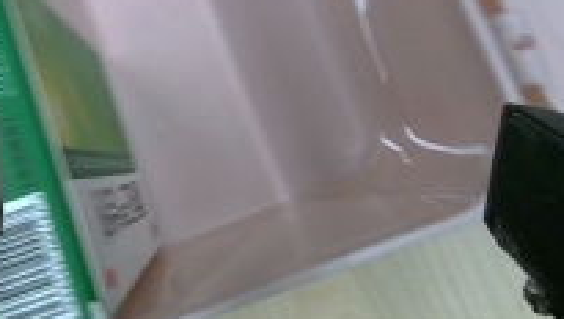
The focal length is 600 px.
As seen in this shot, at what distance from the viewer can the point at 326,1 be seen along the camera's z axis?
281 mm

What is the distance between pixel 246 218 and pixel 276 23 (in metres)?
0.092

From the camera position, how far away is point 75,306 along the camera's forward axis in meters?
0.132

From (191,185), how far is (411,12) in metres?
0.134

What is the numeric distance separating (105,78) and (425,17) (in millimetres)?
149

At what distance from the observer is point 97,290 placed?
136mm

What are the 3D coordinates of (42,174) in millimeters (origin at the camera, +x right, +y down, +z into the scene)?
(-55, 4, 132)

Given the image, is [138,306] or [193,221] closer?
[138,306]

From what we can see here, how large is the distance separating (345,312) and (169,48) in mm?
146

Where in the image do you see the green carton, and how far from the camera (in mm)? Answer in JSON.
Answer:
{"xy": [20, 163], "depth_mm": 131}

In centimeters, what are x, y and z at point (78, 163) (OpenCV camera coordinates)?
(-5.3, 0.1, 15.1)

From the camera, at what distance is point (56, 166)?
134 millimetres

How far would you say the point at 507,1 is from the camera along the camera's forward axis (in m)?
0.162

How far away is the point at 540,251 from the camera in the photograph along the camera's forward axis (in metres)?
0.088

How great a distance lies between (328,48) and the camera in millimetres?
283

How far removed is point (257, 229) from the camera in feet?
0.892

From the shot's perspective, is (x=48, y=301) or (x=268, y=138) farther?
(x=268, y=138)

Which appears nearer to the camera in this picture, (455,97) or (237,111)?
(455,97)
